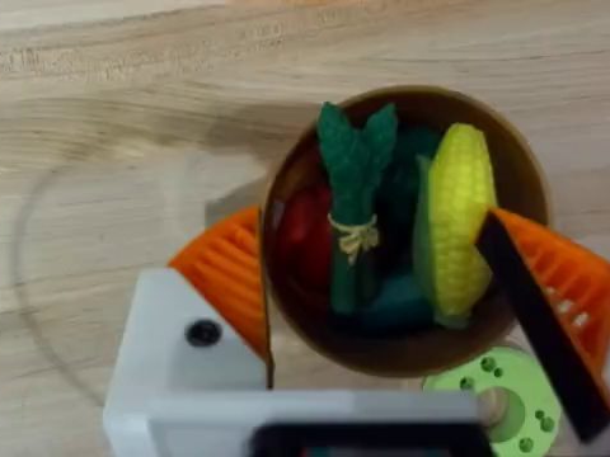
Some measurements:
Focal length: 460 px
Query: Given 43 centimeters, is the surface at 153,207 nearer the camera than that? Return a boolean.
Result: True
Query: Please tell me the depth of the green vegetable at 355,191 as seen from the camera.
Result: 23.7 centimeters
Query: Which has the larger depth value, the surface at 125,102 or the yellow toy corn at 456,216?
Result: The surface at 125,102
Query: Note to self: check how much farther the surface at 130,175 is from the camera than the mustard-yellow bucket at 406,349.
Result: 5.9 centimeters
Query: For this image, determine the depth of the surface at 528,192.
Result: 26.5 centimeters
Query: Can you tell me which is farther away, the surface at 60,217 or the surface at 397,353?
Result: The surface at 60,217
Query: I need to know if the surface at 127,97 is closer than 20 centimeters to the camera. Return a boolean.
Result: False
